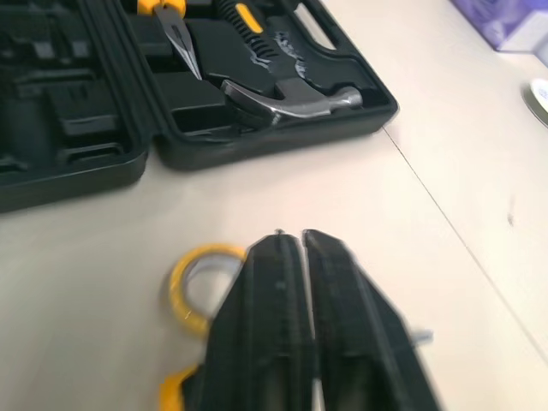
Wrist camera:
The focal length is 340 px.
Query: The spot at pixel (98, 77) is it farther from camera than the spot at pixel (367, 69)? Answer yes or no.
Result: no
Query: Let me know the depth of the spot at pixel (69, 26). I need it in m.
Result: 0.209 m
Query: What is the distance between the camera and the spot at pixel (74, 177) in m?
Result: 0.164 m
